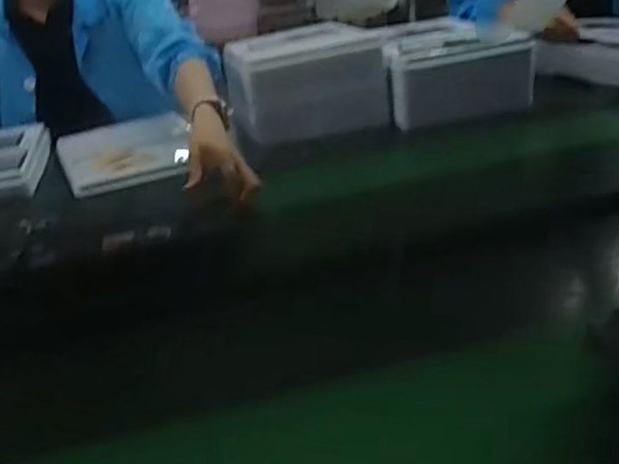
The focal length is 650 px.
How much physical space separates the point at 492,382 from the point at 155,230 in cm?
44.7

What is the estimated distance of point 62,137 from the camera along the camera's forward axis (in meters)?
1.265

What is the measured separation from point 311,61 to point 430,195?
301 mm

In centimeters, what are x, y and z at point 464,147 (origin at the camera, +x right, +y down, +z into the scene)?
(26.1, -14.3, 111.1)

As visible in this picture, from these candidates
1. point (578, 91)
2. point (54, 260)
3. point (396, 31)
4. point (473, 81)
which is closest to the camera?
point (54, 260)

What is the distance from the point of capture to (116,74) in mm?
1253

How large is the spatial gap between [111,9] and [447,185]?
2.232 ft

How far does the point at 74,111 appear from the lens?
1.270 m

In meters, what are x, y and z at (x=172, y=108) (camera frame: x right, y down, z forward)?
(-0.274, -0.248, 1.301)

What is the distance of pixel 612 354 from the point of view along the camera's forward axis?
46.0cm

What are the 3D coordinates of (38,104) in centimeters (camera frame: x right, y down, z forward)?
(-52.4, -24.7, 124.3)

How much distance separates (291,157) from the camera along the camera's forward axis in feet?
3.708

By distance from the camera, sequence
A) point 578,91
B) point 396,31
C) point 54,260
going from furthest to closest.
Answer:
point 396,31 > point 578,91 > point 54,260

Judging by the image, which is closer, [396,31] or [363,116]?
[363,116]

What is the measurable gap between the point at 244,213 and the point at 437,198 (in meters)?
0.399

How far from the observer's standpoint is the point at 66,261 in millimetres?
756

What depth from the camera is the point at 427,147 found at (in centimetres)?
112.6

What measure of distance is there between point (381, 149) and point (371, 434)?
656 millimetres

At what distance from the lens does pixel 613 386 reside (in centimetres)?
45.6

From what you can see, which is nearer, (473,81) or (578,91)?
(473,81)

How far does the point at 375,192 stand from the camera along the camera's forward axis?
1.149 m

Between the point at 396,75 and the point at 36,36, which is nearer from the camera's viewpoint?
the point at 396,75

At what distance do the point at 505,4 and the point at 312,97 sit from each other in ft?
1.550
